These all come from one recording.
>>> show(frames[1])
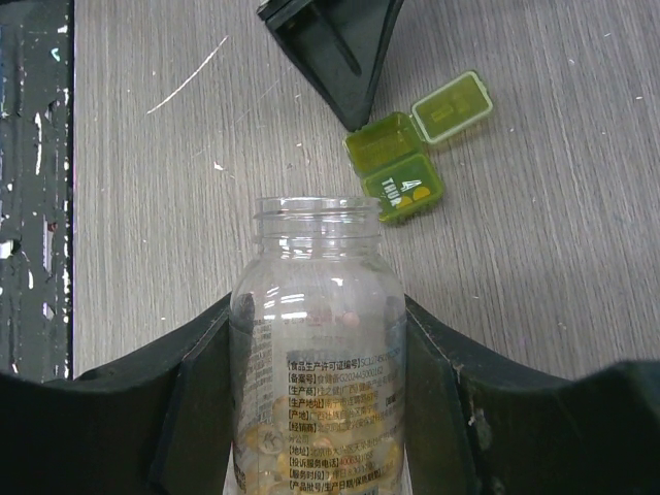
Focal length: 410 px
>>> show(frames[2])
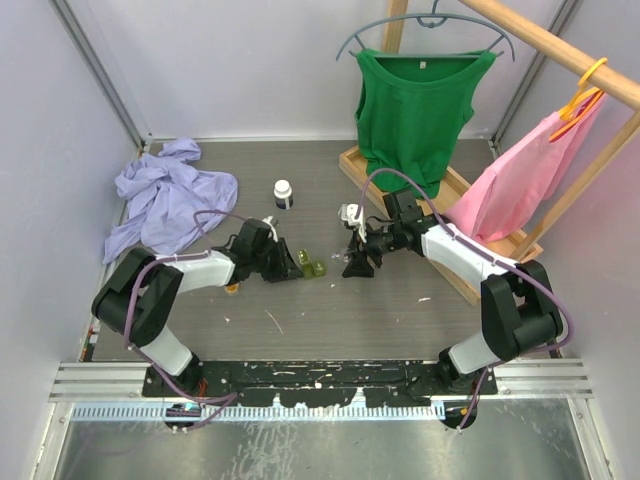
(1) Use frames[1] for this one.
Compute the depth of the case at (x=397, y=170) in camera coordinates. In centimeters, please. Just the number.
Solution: 22.6
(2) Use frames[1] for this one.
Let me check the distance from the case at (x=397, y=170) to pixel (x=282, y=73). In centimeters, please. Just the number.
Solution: 11.4
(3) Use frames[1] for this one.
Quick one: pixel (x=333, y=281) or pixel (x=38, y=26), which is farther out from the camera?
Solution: pixel (x=38, y=26)
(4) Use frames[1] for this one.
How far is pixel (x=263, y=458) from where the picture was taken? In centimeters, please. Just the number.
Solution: 10.1
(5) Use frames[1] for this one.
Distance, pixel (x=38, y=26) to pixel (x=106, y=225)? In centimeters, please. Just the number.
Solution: 18.1
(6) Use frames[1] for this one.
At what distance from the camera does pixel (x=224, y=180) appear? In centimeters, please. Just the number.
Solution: 27.1
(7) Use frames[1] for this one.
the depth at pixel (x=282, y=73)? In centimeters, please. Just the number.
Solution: 27.4
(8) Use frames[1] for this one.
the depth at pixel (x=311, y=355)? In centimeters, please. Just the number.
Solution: 9.8
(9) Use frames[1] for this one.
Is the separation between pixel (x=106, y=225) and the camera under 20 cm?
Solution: No.
